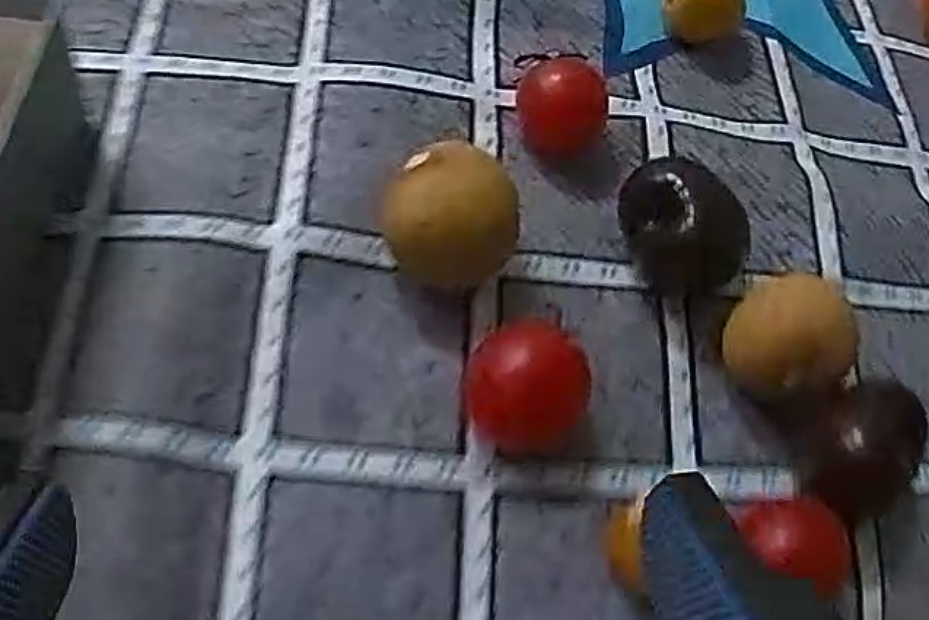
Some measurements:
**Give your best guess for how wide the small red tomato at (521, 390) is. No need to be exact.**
about 2 cm

